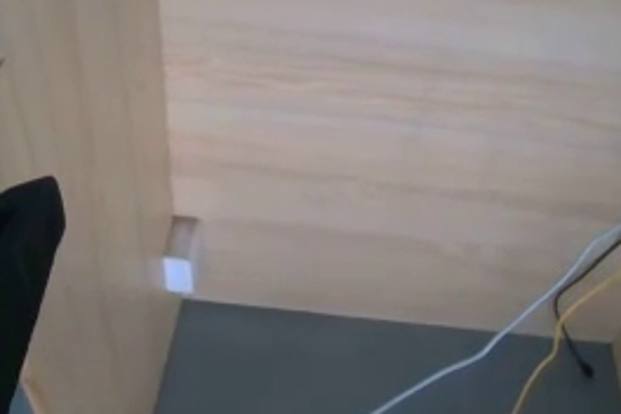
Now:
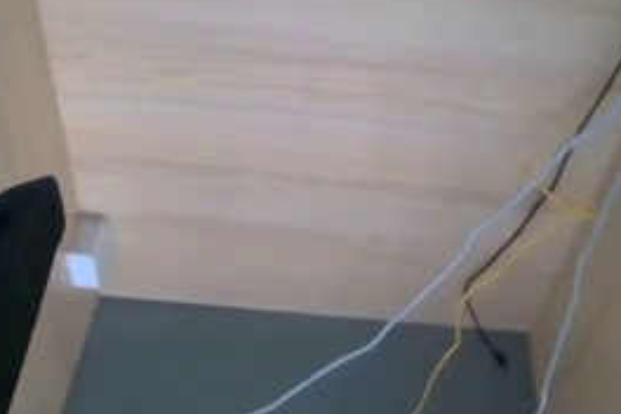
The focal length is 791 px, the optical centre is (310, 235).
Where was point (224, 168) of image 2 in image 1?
[328, 175]
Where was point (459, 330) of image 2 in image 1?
[557, 342]
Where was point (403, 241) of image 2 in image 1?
[500, 250]
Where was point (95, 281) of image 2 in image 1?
[189, 285]
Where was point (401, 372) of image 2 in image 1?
[489, 382]
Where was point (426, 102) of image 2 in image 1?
[543, 113]
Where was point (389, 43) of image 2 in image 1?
[513, 54]
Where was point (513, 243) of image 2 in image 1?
[612, 254]
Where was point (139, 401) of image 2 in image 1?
[230, 406]
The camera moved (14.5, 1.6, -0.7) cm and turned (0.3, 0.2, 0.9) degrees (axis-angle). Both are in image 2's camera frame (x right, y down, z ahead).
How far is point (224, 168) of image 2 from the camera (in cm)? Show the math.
In image 1: (328, 175)
Lens distortion: small
Corrected for the turn = (328, 175) rotated by (-0.3, -0.2, -0.9) degrees = (324, 179)
Shift in x = 324 − 224 = 100 px
Pixels from centre = 324 − 310 = 14 px
Depth = (focal length × move right − pixels from centre × move ahead) / shift = (791 × 14.5 − 14 × (-0.7)) / 100 = (11469.5 − (-9.8)) / 100 = 11479.3 / 100 = 114.8 cm
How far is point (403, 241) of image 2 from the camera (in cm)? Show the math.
In image 1: (500, 250)
Lens distortion: small
Corrected for the turn = (500, 250) rotated by (-0.3, -0.2, -0.9) degrees = (497, 251)
Shift in x = 497 − 403 = 94 px
Pixels from centre = 497 − 310 = 187 px
Depth = (focal length × move right − pixels from centre × move ahead) / shift = (791 × 14.5 − 187 × (-0.7)) / 94 = (11469.5 − (-130.9)) / 94 = 11600.4 / 94 = 123.4 cm
